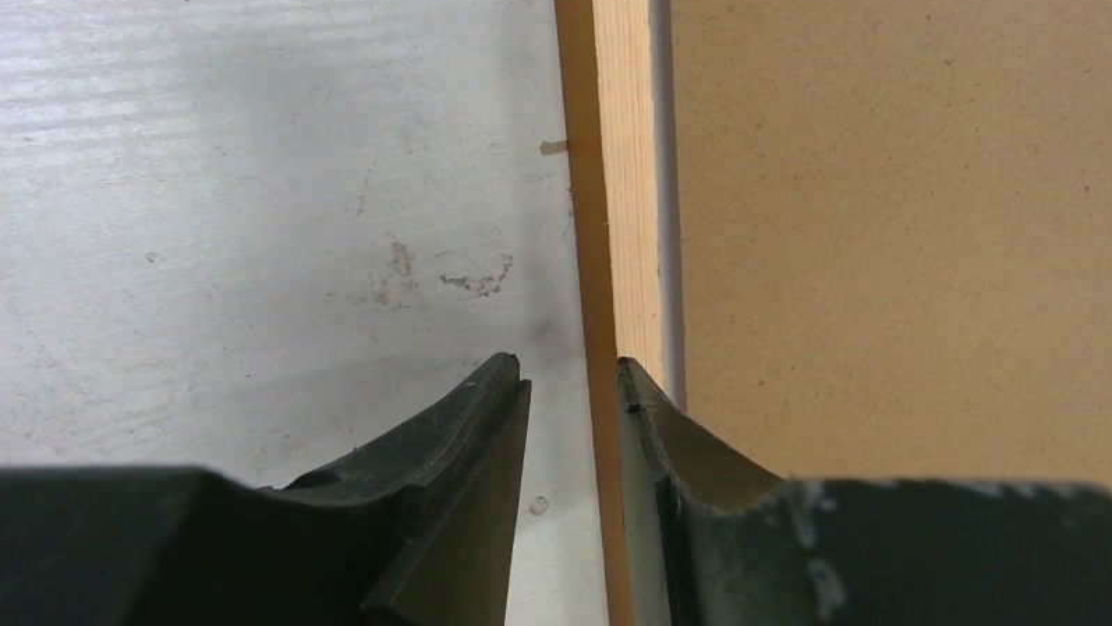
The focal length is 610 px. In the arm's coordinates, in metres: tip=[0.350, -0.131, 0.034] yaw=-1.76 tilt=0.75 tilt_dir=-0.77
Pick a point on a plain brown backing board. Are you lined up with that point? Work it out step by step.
Plain brown backing board: at (928, 102)
Spot straight below the gripper: (529, 336)
Offset right in the image: about 0.132 m
Offset up in the image: about 0.066 m
Image right, in the arm's axes = (cos(yaw), sin(yaw)) = (cos(-1.76), sin(-1.76)) = (-0.188, -0.982)
Image up, in the arm's axes = (-sin(yaw), cos(yaw)) = (0.982, -0.188)
Move = offset right * image right + offset up * image up = 0.132 * (-0.188, -0.982) + 0.066 * (0.982, -0.188) = (0.040, -0.142) m
New position = tip + move = (0.350, -0.131) + (0.040, -0.142) = (0.390, -0.273) m
Distance to move = sqrt(0.040^2 + (-0.142)^2) = 0.148 m
Lined up (within 0.02 m)? 0.148 >= 0.02, so no
